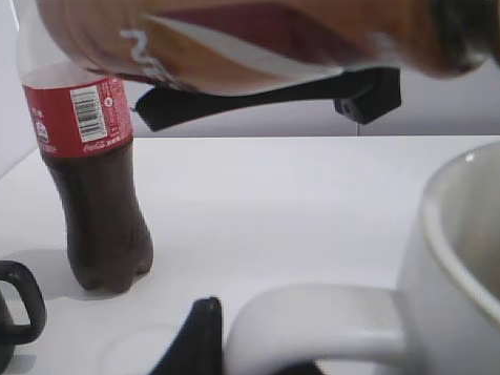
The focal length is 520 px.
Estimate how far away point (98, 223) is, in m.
0.35
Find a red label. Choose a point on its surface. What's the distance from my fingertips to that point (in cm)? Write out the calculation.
Where the fingertips would meet: pixel (233, 351), depth: about 12.0 cm
Red label: pixel (82, 121), depth: about 30.9 cm
Forward = object depth - fingertip depth = 30.9 - 12.0 = 18.9 cm
Right of the fingertips: about -8.6 cm
Down from the fingertips: about -8.1 cm
Total distance = sqrt(forward^2 + right^2 + down^2) = sqrt(18.9^2 + (-8.6)^2 + (-8.1)^2) = 22.3 cm
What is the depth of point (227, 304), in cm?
35.5
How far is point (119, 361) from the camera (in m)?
0.32
